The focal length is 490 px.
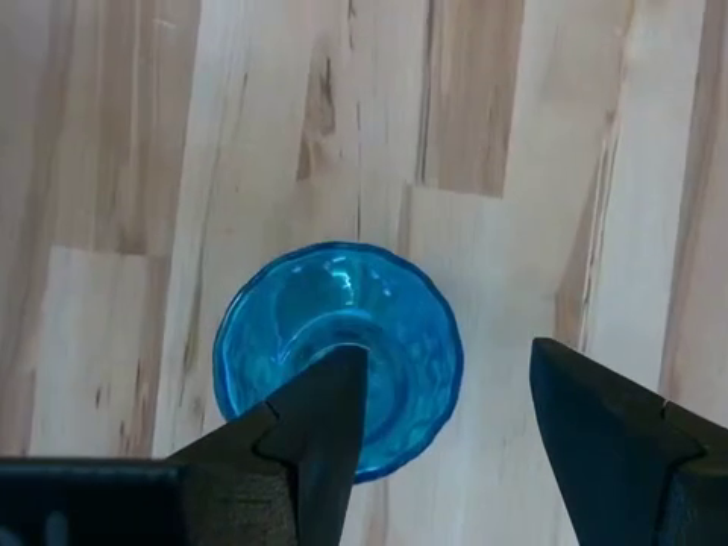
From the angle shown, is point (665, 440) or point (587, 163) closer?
point (665, 440)

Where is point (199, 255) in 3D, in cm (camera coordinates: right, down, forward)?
(-6.4, -0.7, 19.9)

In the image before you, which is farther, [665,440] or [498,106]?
[498,106]

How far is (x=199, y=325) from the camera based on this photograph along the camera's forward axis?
20.0cm

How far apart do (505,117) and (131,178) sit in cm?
15.2

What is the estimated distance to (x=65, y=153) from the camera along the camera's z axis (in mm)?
193

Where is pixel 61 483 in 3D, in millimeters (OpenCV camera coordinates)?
(-21, 15, 36)

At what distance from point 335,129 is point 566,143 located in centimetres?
10.0

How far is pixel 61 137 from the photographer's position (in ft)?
0.633

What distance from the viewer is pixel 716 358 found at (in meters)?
0.218

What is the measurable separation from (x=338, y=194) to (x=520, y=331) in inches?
3.85

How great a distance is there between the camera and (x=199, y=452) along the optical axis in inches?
2.41

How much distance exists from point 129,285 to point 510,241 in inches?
6.08

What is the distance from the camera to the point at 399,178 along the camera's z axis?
203mm

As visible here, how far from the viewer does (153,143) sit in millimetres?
195

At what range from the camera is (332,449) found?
0.251 feet

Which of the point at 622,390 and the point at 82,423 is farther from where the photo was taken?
the point at 82,423
